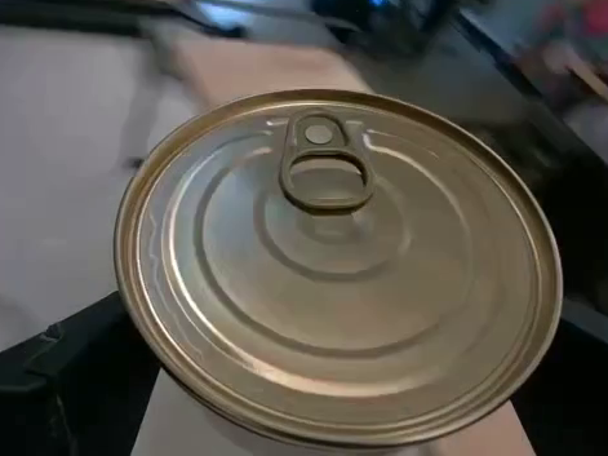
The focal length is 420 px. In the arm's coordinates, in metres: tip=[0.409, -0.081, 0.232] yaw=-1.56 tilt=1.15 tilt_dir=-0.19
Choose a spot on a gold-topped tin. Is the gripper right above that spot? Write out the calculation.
Gold-topped tin: pixel (336, 270)
Where the gripper would land: (331, 293)
Error right in the image ≈ -0.013 m
Error up in the image ≈ -0.014 m, ignoring height (the point only appears above the landing spot because of the viewpoint)
Image right, in the arm's axes = (cos(yaw), sin(yaw)) = (cos(-1.56), sin(-1.56)) = (0.011, -1.000)
Image up, in the arm's axes = (-sin(yaw), cos(yaw)) = (1.000, 0.011)
Move = error right × image right + error up × image up = -0.013 × (0.011, -1.000) + (-0.014) × (1.000, 0.011) = (-0.014, 0.013) m
Target = tip + move = (0.409, -0.081) + (-0.014, 0.013) = (0.395, -0.068) m
Distance to move = √((-0.014)² + 0.013²) = 0.019 m
Lined up (within 0.02 m)? 0.019 < 0.02, so yes
